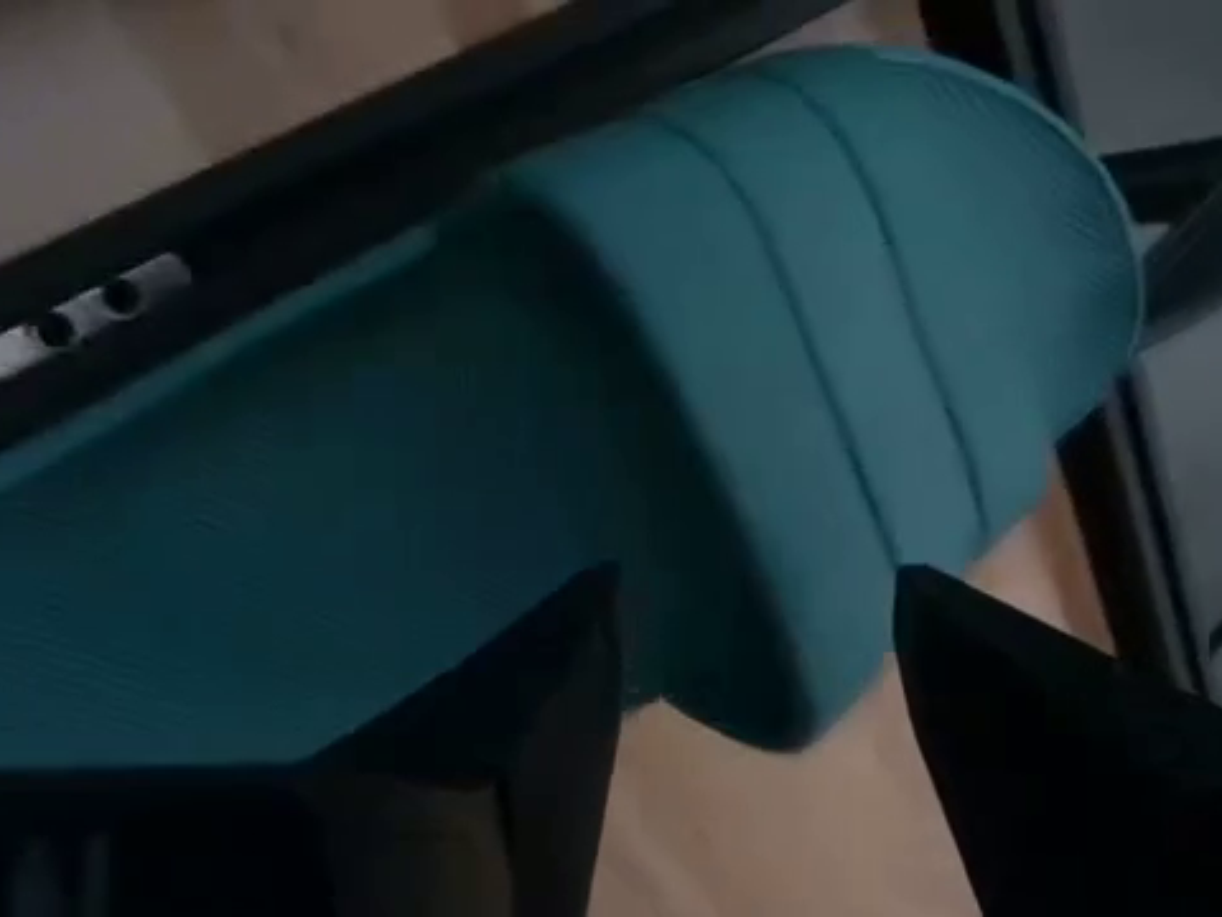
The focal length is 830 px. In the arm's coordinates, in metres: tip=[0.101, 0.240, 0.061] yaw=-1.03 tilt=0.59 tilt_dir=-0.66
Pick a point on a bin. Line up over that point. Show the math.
Bin: at (757, 650)
Where the gripper would land: (714, 588)
Error right in the image ~ 0.007 m
Error up in the image ~ -0.010 m
Image right, in the arm's axes = (cos(yaw), sin(yaw)) = (cos(-1.03), sin(-1.03)) = (0.515, -0.857)
Image up, in the arm's axes = (-sin(yaw), cos(yaw)) = (0.857, 0.515)
Move = error right * image right + error up * image up = 0.007 * (0.515, -0.857) + (-0.010) * (0.857, 0.515) = (-0.005, -0.011) m
Target = tip + move = (0.101, 0.240) + (-0.005, -0.011) = (0.096, 0.229) m
Length of the move = sqrt((-0.005)**2 + (-0.011)**2) = 0.012 m
Lined up to begin with (within 0.02 m)? 0.012 < 0.02, so yes
